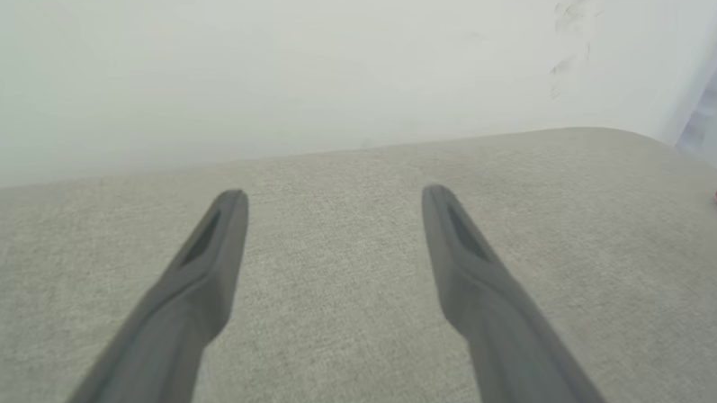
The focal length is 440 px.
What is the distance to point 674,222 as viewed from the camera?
361mm

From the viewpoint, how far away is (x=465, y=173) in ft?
1.277

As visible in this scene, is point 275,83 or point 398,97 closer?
point 275,83

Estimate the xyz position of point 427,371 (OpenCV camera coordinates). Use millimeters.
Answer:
(32, 78, 211)

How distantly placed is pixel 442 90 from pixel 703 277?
418 mm

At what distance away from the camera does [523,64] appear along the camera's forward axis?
26.97 inches

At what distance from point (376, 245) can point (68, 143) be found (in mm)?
373

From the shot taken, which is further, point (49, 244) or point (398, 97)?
point (398, 97)

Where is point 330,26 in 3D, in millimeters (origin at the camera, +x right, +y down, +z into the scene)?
(-34, -209, 514)

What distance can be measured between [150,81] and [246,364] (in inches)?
14.52

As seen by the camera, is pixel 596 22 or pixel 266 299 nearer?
pixel 266 299

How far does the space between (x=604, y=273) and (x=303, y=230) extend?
19.7 centimetres

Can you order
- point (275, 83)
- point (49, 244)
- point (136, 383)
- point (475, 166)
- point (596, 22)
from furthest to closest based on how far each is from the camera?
point (596, 22)
point (275, 83)
point (475, 166)
point (49, 244)
point (136, 383)

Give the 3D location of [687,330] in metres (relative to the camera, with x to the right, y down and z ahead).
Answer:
(0.190, 0.075, 0.256)

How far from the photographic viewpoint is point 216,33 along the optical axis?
0.462 metres

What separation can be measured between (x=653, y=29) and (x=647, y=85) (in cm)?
12.0

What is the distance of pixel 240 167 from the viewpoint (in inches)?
14.32

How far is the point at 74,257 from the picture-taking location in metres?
0.247

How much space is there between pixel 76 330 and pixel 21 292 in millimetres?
44

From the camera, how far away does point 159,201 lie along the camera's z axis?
304 mm

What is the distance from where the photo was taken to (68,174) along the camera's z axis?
1.555ft

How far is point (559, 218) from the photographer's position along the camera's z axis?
339 millimetres

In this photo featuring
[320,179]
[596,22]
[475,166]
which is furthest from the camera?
[596,22]
